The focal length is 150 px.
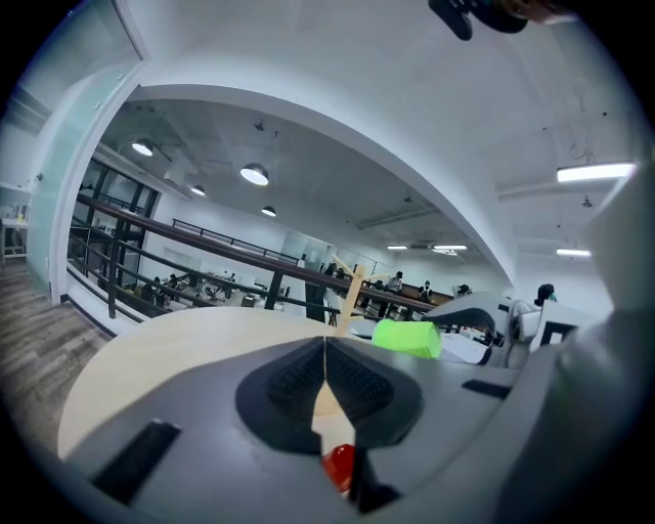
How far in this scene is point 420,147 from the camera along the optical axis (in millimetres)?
1232

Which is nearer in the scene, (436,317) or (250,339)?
(436,317)

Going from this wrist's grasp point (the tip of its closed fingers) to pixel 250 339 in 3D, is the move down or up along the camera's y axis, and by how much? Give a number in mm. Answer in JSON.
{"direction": "down", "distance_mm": 206}

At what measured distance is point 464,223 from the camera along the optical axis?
1.608m

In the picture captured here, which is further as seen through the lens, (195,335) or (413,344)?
(195,335)

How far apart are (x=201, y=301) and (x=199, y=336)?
27.65 inches

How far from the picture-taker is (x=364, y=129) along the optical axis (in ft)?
3.336

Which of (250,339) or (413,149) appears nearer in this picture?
(250,339)

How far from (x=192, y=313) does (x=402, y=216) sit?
17.502ft

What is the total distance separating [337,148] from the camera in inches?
108.63

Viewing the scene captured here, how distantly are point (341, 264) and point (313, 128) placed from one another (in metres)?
1.357

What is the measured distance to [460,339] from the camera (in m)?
1.158

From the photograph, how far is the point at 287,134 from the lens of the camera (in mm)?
2590

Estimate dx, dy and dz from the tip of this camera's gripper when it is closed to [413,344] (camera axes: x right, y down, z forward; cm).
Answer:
(9.5, 4.4, 4.3)

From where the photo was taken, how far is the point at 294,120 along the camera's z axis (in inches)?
39.41

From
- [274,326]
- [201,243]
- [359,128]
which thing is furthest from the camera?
[359,128]

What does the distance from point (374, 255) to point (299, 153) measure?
4.938 m

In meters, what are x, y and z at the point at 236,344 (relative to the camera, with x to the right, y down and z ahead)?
(-0.268, 0.252, 0.398)

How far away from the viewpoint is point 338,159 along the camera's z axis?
10.033 feet

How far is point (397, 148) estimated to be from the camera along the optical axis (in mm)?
1125

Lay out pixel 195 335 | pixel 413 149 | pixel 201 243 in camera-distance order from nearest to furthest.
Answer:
pixel 195 335, pixel 201 243, pixel 413 149

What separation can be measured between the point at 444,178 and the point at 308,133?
2528mm

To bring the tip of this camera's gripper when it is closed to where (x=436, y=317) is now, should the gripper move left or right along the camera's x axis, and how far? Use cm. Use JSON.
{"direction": "right", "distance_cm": 13.1}

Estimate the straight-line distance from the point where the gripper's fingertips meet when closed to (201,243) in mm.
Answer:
1037

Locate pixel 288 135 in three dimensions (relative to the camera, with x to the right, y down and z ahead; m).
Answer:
(-0.766, -2.574, 2.606)

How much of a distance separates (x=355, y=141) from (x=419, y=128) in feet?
3.052

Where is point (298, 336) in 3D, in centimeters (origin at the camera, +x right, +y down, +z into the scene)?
(-11.0, 30.3, 58.4)
